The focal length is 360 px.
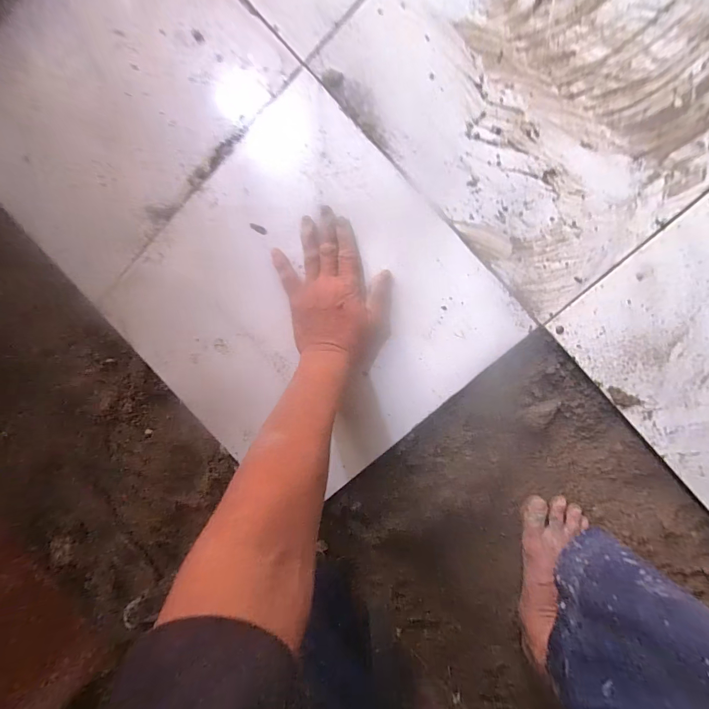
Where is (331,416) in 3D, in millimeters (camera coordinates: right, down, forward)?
(-21, 57, 330)

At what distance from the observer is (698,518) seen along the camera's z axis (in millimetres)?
427

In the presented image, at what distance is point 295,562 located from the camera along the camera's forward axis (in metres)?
0.23

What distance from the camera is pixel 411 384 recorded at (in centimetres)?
43.5

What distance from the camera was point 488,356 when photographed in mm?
424

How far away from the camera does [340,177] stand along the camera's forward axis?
0.41 m

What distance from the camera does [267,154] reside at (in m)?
0.42

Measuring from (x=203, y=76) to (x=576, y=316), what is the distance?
0.51 m

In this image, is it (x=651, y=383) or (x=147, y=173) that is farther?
(x=147, y=173)

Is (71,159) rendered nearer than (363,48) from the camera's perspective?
No

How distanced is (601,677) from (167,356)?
567 mm

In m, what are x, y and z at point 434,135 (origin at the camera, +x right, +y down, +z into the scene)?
(0.088, -0.243, 0.399)

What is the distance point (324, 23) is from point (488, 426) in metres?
0.50

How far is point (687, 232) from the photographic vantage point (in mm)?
375

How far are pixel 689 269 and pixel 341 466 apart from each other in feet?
1.46

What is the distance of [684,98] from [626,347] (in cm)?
25.6

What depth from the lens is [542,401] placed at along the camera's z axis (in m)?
0.44

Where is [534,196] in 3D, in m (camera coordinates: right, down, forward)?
(0.197, -0.172, 0.393)

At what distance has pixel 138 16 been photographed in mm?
429

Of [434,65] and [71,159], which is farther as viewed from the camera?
[71,159]

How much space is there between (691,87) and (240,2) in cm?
48.9
